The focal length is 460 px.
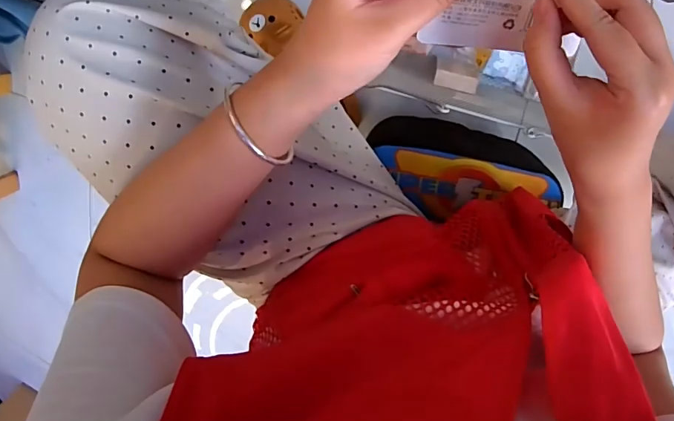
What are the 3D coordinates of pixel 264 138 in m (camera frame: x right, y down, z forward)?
(-0.043, -0.042, 0.265)

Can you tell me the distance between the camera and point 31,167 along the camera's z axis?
92.2cm

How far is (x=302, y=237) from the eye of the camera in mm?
392

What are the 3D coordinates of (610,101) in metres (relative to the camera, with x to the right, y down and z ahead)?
(0.121, -0.046, 0.173)

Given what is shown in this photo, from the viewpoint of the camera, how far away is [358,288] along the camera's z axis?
0.341 meters

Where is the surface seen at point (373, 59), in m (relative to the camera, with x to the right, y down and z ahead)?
(0.018, -0.077, 0.225)

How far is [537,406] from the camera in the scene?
214 mm

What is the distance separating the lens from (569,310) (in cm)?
21.9

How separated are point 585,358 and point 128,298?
28.8cm

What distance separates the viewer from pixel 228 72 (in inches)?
14.43

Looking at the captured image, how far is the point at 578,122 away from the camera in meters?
0.193

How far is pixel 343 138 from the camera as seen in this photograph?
0.459 metres

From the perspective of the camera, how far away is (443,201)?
0.515m
